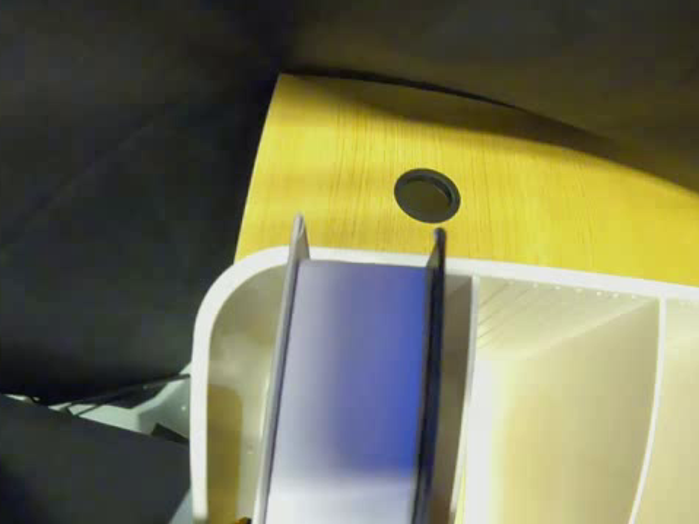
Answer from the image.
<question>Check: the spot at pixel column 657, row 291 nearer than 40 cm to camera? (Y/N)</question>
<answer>Y</answer>
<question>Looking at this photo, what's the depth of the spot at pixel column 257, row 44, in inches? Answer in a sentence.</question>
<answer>The spot at pixel column 257, row 44 appears at a camera distance of 13.1 in.</answer>
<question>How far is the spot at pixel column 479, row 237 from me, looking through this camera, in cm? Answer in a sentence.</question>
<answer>From the lens, the spot at pixel column 479, row 237 is about 40.1 cm away.</answer>
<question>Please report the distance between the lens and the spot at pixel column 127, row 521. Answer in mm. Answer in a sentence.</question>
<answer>From the lens, the spot at pixel column 127, row 521 is about 637 mm away.</answer>
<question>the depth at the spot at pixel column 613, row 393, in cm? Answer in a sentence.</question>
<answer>Along the camera's viewing axis, the spot at pixel column 613, row 393 is 17.8 cm out.</answer>
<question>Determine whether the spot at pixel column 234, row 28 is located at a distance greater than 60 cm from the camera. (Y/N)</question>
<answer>N</answer>
